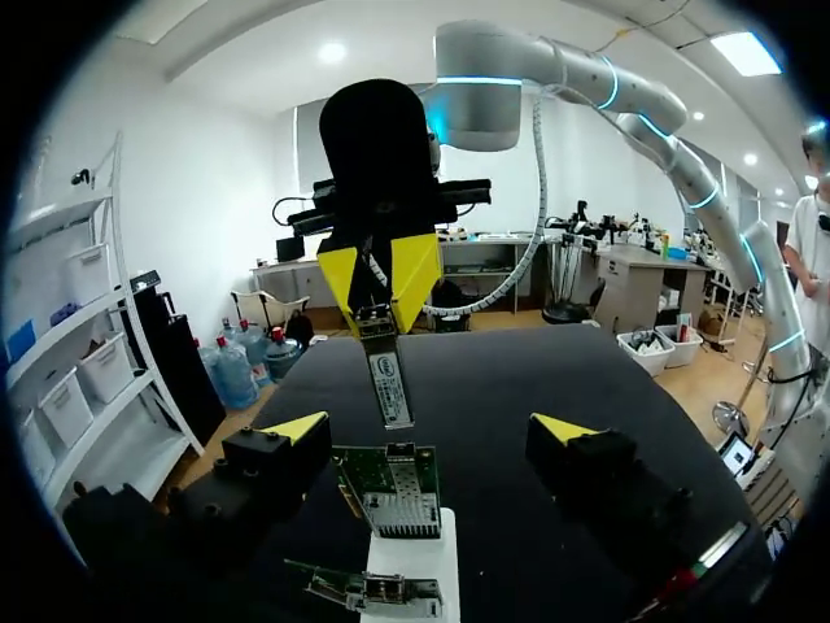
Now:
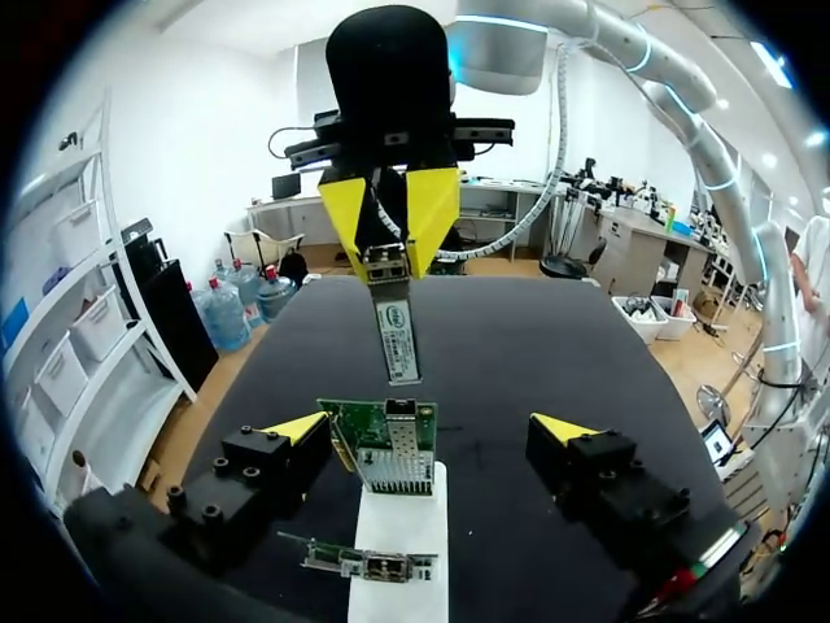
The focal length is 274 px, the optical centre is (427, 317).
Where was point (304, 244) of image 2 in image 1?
[309, 307]
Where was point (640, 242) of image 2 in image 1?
[638, 275]
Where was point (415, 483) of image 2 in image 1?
[422, 527]
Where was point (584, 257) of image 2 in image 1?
[585, 300]
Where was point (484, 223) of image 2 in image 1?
[485, 279]
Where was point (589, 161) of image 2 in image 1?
[581, 204]
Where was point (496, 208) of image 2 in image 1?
[495, 262]
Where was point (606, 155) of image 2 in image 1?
[595, 194]
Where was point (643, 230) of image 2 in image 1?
[640, 263]
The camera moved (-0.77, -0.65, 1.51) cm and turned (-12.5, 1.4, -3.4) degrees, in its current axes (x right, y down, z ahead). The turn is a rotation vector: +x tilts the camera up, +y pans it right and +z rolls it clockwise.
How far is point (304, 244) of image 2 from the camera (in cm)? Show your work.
Same point in image 1: (309, 307)
Lens distortion: too large to triangulate
Depth by eye ≈ 302.0 cm
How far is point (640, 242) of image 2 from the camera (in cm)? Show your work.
Same point in image 1: (638, 275)
Lens distortion: too large to triangulate
Depth by eye ≈ 137.1 cm
